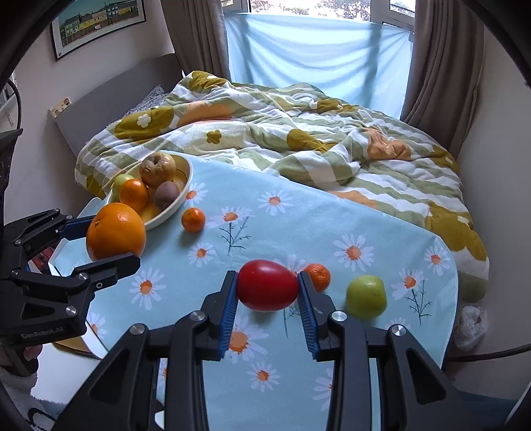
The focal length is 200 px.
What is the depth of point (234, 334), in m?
0.217
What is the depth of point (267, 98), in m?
0.850
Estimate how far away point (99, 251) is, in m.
0.113
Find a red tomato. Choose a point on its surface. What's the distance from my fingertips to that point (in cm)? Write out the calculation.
Where the fingertips would meet: at (267, 283), depth ~ 12.9 cm
Red tomato: at (266, 286), depth ~ 10.5 cm
Ahead = object depth - fingertip depth = 10.5 - 12.9 = -2.4 cm
Right of the fingertips ~ -0.1 cm
Down from the fingertips ~ -0.5 cm
Distance = sqrt(ahead**2 + right**2 + down**2) = sqrt((-2.4)**2 + (-0.1)**2 + (-0.5)**2) = 2.5 cm
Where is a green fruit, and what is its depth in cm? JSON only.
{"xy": [365, 301], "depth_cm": 18.8}
